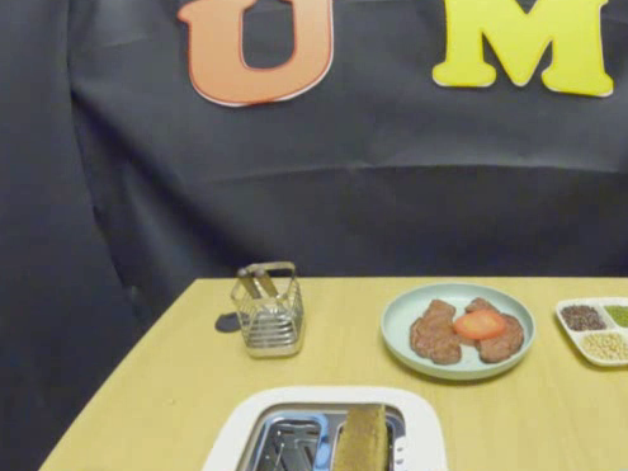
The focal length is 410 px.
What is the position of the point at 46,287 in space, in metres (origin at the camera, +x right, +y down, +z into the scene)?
(-0.544, 0.085, 0.681)

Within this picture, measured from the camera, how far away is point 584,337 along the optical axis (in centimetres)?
42.5

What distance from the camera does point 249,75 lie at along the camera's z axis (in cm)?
71.6

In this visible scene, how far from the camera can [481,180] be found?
0.705 metres

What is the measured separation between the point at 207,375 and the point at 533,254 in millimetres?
641

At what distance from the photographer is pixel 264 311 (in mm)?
491

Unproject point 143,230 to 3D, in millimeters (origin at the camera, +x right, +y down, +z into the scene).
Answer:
(-370, -26, 835)

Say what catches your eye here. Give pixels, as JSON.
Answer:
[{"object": "glass holder", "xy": [269, 311]}]

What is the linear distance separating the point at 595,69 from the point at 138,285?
108.8cm

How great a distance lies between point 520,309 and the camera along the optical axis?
49.4 centimetres

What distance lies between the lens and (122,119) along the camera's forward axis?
73.9 centimetres

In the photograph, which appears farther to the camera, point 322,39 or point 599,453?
point 322,39

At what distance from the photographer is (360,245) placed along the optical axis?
0.790 metres

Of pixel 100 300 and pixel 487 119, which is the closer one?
pixel 487 119

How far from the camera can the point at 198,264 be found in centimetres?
86.6

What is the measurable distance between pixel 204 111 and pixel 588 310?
77.0 cm

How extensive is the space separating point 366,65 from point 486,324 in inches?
21.49
